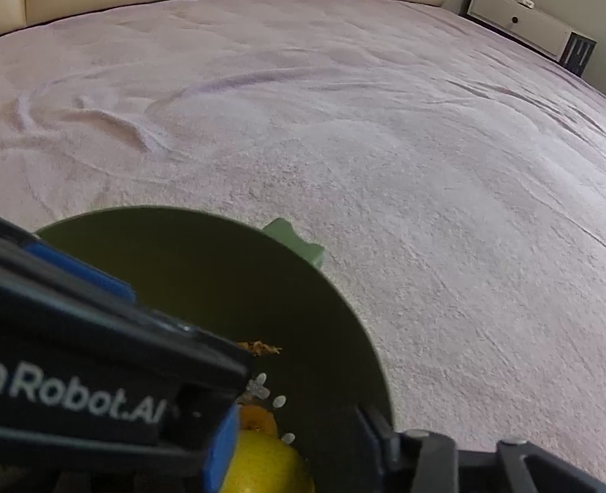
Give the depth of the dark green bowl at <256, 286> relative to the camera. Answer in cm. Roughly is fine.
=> 21
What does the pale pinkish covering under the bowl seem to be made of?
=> Soft, plush fabric
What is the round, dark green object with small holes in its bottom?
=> It is a bowl-shaped colander or strainer.
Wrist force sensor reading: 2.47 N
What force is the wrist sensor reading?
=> The wrist force sensor reads 2.47 N.
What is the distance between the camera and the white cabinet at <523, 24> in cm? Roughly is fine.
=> 149
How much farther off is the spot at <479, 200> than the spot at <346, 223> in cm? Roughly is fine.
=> 7
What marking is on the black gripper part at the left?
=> White lettering ending in "Robot.AI"
